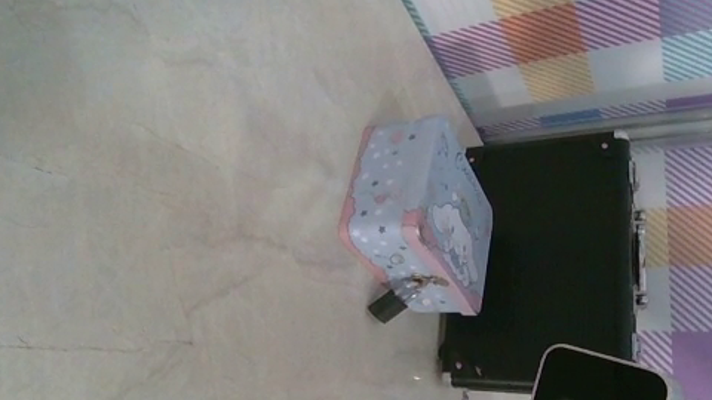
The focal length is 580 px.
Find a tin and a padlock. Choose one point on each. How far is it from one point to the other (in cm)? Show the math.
Tin: at (416, 209), depth: about 46.9 cm
Padlock: at (384, 305), depth: about 53.8 cm
Offset in the image plane: about 8.8 cm
Depth offset = 53.8 - 46.9 = 6.9 cm
Distance = sqrt(offset in the image plane^2 + depth offset^2) = sqrt(8.8^2 + 6.9^2) = 11.2 cm
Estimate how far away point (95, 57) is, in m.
0.29
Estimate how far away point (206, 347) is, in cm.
35.3
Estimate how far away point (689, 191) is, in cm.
80.0
